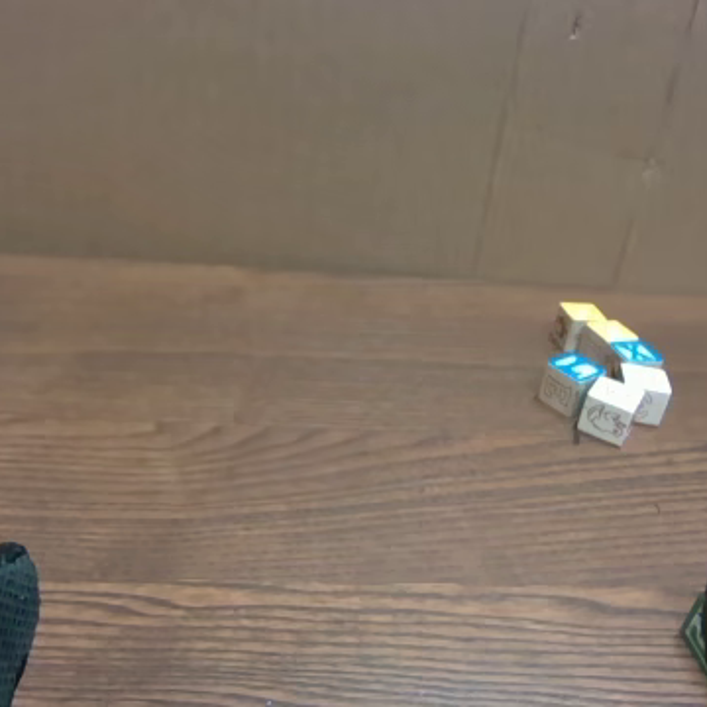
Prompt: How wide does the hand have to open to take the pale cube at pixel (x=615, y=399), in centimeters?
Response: My estimate is 3.1 cm.

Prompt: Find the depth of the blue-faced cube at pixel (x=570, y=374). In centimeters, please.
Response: That's 42.8 cm.

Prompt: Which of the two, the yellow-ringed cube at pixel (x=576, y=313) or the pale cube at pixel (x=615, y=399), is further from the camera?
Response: That's the yellow-ringed cube.

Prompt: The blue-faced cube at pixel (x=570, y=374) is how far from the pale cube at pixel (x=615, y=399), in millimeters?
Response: About 35 mm, straight-line.

